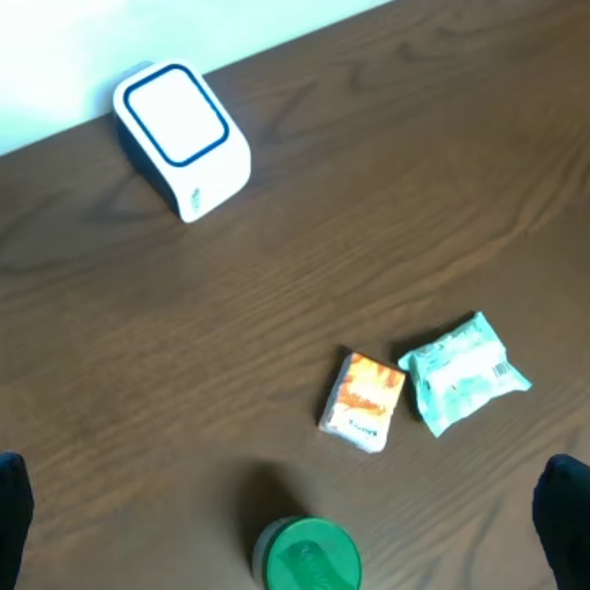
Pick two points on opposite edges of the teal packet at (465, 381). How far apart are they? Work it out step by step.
Physical size ≈ 7.2 cm
Edges: (440, 338), (480, 407)
Size in the image = √((480 - 440)² + (407 - 338)²) = 80 px
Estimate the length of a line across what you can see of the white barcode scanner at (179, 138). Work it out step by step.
Physical size ≈ 13.8 cm
Edges: (134, 75), (224, 200)
Size in the image = √((224 - 134)² + (200 - 75)²) = 154 px
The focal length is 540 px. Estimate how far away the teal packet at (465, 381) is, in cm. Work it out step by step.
Distance from the camera = focal length · physical size / size in the image = 540 · 7.2 / 80 = 48.6 cm
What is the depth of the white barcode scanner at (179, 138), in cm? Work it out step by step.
Distance from the camera = focal length · physical size / size in the image = 540 · 13.8 / 154 = 48.4 cm
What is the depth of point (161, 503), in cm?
43.1
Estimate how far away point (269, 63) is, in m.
0.622
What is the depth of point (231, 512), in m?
0.437
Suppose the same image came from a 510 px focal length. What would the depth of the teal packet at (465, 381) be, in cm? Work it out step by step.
Distance from the camera = focal length · physical size / size in the image = 510 · 7.2 / 80 = 45.9 cm
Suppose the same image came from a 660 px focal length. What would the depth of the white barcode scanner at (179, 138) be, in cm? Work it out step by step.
Distance from the camera = focal length · physical size / size in the image = 660 · 13.8 / 154 = 59.1 cm
